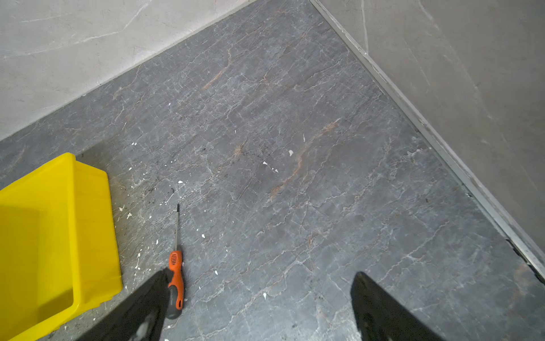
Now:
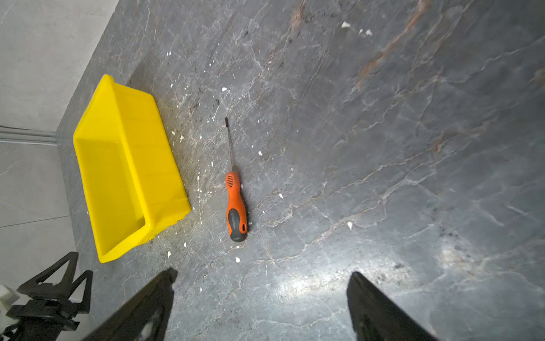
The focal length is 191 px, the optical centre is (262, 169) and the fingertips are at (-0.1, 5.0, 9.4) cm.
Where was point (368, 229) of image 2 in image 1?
[276, 298]
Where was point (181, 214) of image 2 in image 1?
[110, 294]
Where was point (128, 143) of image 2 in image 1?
[75, 217]
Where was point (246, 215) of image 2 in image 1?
[184, 291]
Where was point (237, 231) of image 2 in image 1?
[173, 307]
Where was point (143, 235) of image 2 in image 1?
[63, 319]
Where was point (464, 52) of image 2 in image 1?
[317, 192]
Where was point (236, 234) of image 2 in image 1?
[171, 311]
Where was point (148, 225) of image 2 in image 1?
[76, 306]
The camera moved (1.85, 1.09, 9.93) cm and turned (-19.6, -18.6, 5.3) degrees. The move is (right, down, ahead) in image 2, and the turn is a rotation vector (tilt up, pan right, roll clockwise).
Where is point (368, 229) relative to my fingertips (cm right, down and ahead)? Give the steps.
In image 1: (276, 298)
Lens distortion: small
With the camera's turn undone = (276, 298) rotated by (19.6, 18.6, -5.3) degrees = (344, 220)
Parallax in x = 344 - 368 = -24 px
Pixels from centre = 344 - 262 = 82 px
Depth = (focal length * move right - pixels from centre * move ahead) / parallax = (191 * 1.85 - 82 * 9.93) / (-24) = (353.35 - 814.26) / (-24) = -460.91 / (-24) = 19.2 cm
Right of the camera ≈ 10.7 cm
Down from the camera ≈ 5.7 cm
From the fingertips = (right, down, depth) - fingertips = (10.7, 5.7, 19.2) - (-0.1, 5.0, 9.4) = (10.8, 0.7, 9.8) cm
Is that point where the fingertips would close? no
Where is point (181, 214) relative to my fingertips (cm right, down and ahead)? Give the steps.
In image 1: (110, 294)
Lens distortion: small
With the camera's turn undone = (110, 294) rotated by (19.6, 18.6, -5.3) degrees = (211, 211)
Parallax in x = 211 - 181 = 30 px
Pixels from centre = 211 - 262 = -51 px
Depth = (focal length * move right - pixels from centre * move ahead) / parallax = (191 * 1.85 - (-51) * 9.93) / 30 = (353.35 - (-506.43)) / 30 = 859.78 / 30 = 28.7 cm
Right of the camera ≈ -12.1 cm
Down from the camera ≈ 6.2 cm
From the fingertips = (right, down, depth) - fingertips = (-12.1, 6.2, 28.7) - (-0.1, 5.0, 9.4) = (-12.0, 1.2, 19.3) cm
Is that point where the fingertips would close? no
